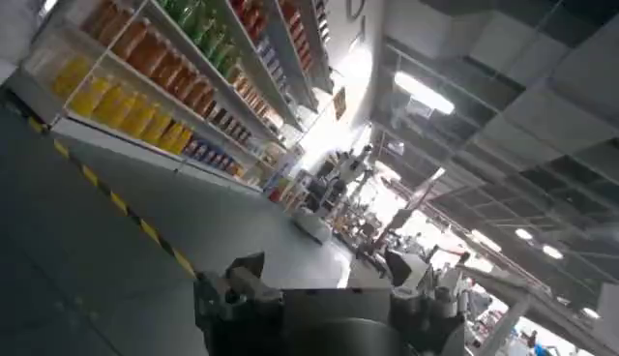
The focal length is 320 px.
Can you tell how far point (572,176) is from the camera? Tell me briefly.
I'd estimate 4.05 metres.

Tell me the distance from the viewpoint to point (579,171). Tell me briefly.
The camera is 3.99 metres from point (579,171).

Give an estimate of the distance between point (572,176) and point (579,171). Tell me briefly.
It's about 0.10 metres.

